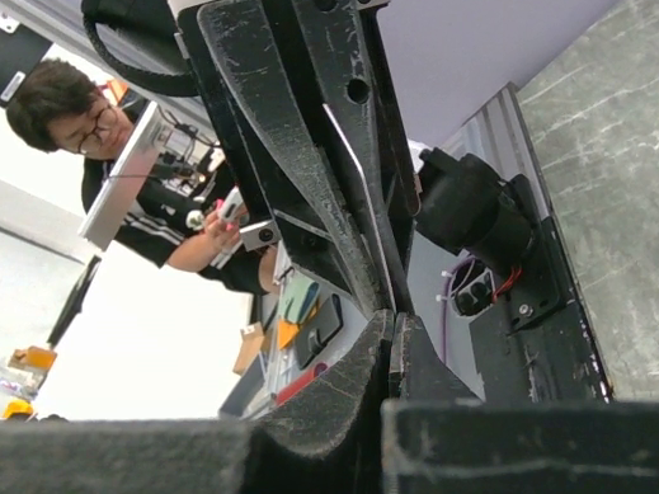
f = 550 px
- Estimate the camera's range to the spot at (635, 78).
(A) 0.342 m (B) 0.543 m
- B
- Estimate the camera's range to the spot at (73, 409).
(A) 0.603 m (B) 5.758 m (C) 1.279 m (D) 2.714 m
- D
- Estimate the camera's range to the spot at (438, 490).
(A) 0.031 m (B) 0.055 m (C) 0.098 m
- A
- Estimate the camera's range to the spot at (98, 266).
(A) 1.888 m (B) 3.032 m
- B
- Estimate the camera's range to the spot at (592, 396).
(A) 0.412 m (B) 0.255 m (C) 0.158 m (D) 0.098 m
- A
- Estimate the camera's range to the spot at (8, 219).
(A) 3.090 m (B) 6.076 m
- A
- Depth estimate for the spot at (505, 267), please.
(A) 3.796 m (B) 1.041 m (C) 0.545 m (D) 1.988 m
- C
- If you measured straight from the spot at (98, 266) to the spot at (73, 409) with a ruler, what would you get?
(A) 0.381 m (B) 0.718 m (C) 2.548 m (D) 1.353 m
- B
